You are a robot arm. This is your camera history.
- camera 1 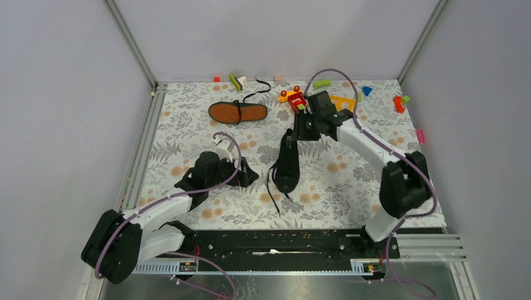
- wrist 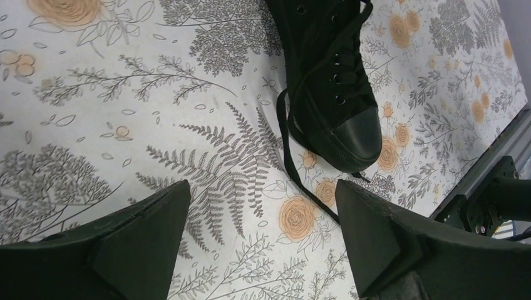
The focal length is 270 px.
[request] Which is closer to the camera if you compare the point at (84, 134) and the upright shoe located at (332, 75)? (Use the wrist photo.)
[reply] The point at (84, 134)
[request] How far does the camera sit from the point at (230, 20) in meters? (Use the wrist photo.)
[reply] 0.232 meters
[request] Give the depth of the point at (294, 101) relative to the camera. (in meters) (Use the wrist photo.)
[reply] 0.230 meters
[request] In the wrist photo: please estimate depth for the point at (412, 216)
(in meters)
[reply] 0.091 meters
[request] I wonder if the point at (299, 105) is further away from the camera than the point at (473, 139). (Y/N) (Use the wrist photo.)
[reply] N
